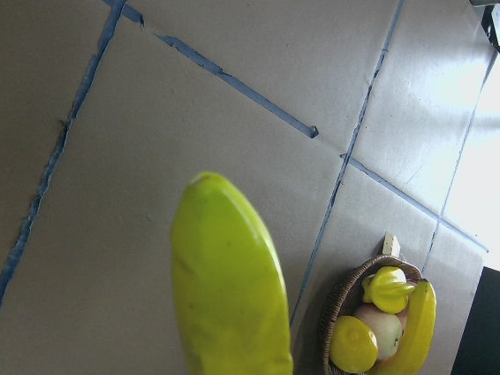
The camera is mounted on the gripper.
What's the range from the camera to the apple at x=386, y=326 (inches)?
It's roughly 24.8in from the lens.
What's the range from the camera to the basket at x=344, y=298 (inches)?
It's roughly 23.3in from the lens.
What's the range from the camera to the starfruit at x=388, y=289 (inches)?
It's roughly 25.0in from the lens.
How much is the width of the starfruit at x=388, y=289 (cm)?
Probably around 7.4cm.
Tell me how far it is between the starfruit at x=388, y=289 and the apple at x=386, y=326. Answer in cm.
The distance is about 5.6cm.
